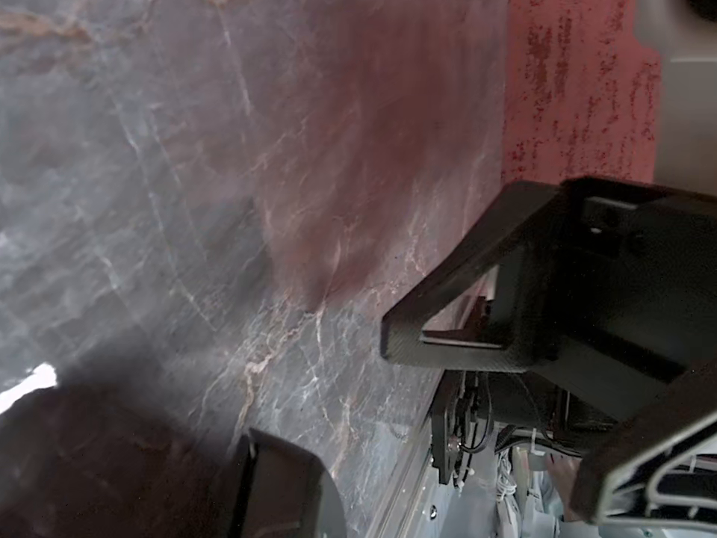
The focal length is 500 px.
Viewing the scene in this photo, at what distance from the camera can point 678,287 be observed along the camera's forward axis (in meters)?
0.17

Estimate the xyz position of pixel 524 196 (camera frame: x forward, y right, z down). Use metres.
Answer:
(0.194, 0.055, -0.022)

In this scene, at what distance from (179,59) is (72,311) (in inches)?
2.29

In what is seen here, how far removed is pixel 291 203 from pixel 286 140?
18 mm

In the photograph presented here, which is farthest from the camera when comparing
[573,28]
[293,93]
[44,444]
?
[573,28]

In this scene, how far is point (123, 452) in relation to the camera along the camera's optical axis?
94 millimetres

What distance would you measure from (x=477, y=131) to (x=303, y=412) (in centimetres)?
36.2

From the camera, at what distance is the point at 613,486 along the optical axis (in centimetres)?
11.0

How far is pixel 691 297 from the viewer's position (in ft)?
0.56

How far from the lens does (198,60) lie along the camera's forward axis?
0.379 feet

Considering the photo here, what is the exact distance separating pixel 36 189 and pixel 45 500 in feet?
0.17

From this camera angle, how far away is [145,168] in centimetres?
10.0

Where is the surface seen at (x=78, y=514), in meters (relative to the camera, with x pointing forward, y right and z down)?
(0.082, -0.052, 0.043)

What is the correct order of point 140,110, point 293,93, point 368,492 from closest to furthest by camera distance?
point 140,110 < point 293,93 < point 368,492

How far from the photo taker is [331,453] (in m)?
0.20

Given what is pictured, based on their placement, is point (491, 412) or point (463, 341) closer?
point (463, 341)

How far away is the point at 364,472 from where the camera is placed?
0.24 meters

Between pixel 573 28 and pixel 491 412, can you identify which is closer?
pixel 491 412

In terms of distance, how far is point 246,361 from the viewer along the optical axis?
13.8cm

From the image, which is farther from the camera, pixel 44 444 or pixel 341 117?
pixel 341 117

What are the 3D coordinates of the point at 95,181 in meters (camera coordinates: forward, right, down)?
(0.087, -0.049, -0.015)

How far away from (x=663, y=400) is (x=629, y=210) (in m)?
0.08

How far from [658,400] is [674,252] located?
0.225ft
